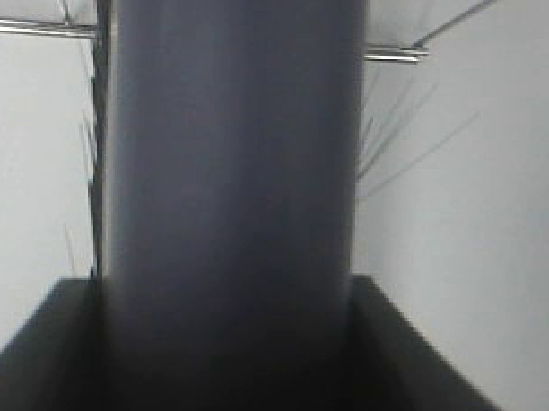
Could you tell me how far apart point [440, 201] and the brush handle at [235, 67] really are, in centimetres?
22.0 centimetres
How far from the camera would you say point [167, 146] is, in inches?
3.8 inches
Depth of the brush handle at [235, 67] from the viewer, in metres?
0.094 metres
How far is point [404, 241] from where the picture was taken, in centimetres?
30.5 centimetres
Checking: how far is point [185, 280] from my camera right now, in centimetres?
9.7 centimetres
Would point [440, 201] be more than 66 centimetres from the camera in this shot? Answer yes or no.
no
